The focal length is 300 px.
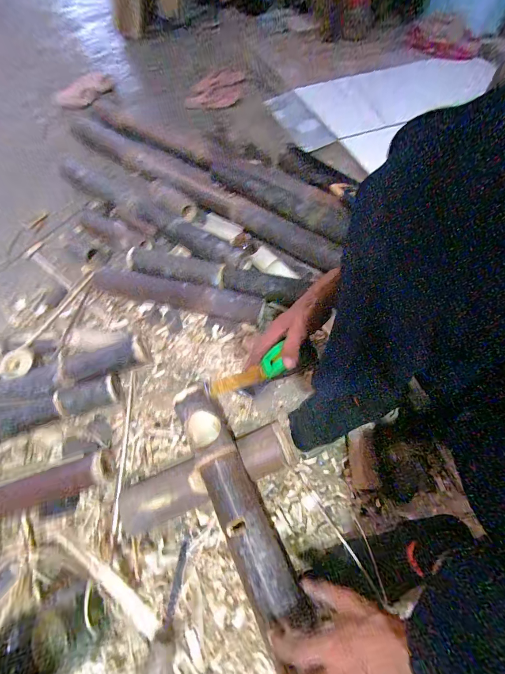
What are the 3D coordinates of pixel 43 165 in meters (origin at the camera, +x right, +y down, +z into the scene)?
(-0.596, -0.488, 0.875)

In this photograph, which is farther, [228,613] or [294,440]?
[294,440]

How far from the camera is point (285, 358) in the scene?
43.0cm

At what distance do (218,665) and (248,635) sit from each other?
55mm

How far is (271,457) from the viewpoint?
0.537 m

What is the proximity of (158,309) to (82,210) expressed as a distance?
397mm

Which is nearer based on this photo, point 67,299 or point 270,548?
point 270,548

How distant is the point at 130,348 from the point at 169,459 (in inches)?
9.49

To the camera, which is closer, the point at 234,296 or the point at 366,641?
the point at 366,641

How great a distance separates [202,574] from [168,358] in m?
0.414

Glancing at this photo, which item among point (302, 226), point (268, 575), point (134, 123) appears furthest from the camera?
point (134, 123)

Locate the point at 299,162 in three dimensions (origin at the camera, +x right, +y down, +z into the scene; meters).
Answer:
(0.123, -0.454, 0.787)

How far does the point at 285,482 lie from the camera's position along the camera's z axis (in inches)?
21.68

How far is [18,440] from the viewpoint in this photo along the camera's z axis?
0.589m

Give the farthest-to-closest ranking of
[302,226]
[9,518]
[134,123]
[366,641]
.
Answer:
[134,123]
[302,226]
[9,518]
[366,641]

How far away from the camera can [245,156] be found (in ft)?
3.346

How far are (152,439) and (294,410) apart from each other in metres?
0.293

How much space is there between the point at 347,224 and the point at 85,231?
2.339 ft

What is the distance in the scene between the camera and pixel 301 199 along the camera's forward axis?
2.503 feet

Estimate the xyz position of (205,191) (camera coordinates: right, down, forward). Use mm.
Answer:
(-133, -416, 869)

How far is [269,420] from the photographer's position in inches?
24.11

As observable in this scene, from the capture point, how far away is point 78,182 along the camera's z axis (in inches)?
36.47

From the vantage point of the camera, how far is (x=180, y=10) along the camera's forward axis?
475mm
